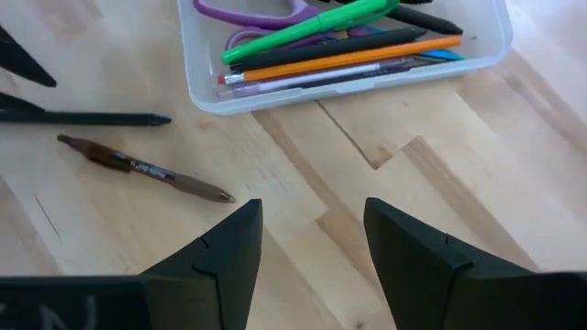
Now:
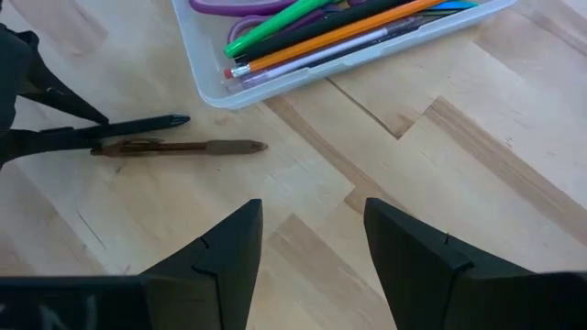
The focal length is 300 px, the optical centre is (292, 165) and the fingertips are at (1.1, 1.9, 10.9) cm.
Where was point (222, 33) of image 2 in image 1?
[221, 38]
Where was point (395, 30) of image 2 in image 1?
[387, 67]
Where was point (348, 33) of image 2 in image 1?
[343, 61]
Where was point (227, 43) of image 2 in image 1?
[225, 49]
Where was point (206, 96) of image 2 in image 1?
[195, 97]
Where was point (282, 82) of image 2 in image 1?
[274, 98]
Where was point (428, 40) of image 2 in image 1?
[417, 82]
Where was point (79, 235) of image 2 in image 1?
[32, 220]
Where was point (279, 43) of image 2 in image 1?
[276, 59]
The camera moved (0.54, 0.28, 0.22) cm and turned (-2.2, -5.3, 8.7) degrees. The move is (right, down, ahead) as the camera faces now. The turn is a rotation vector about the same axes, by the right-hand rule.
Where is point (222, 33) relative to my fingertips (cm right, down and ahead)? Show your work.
Match in image 1: (221, 38)
Lens distortion: small
Without the rotation = (221, 38) rotated by (2.2, 5.3, -8.7) degrees = (230, 37)
Shift in x = 230 - 222 = 8 px, too small to triangulate
Estimated depth ~ 23.1 cm
Right of the camera = (x - centre x) * depth / focal length = (222 - 292) * 23.1 / 300 = -5.4 cm
Down from the camera = (y - centre y) * depth / focal length = (33 - 165) * 23.1 / 300 = -10.2 cm
From the fingertips = (right, down, depth) - fingertips = (-5.4, -10.2, 23.1) - (1.1, 1.9, 10.9) = (-6.5, -12.1, 12.2) cm
Between the fingers? no
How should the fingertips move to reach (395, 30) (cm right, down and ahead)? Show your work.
Match in image 1: (387, 67)
Lens distortion: small
Without the rotation = (387, 67) rotated by (2.2, 5.3, -8.7) degrees = (402, 35)
Shift in x = 402 - 395 = 7 px, too small to triangulate
Estimated depth ~ 21.2 cm
Right of the camera = (x - centre x) * depth / focal length = (395 - 292) * 21.2 / 300 = 7.3 cm
Down from the camera = (y - centre y) * depth / focal length = (30 - 165) * 21.2 / 300 = -9.5 cm
From the fingertips = (right, down, depth) - fingertips = (7.3, -9.5, 21.2) - (1.1, 1.9, 10.9) = (6.2, -11.4, 10.3) cm
Between the fingers? no
